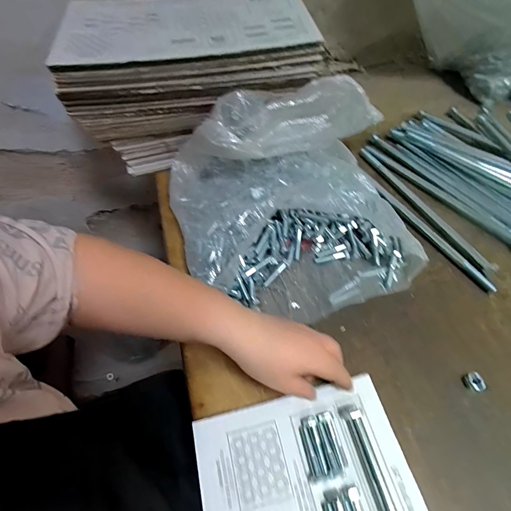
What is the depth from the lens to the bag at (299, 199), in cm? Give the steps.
Edge pixels: (238, 90), (314, 323)
Real size across the view ≈ 30.2 cm
Size in the image = √((314 - 238)² + (323 - 90)²) = 245 px
Focal length ≈ 330 px
Depth = focal length × real size / size in the image = 330 × 30.2 / 245 = 40.7 cm
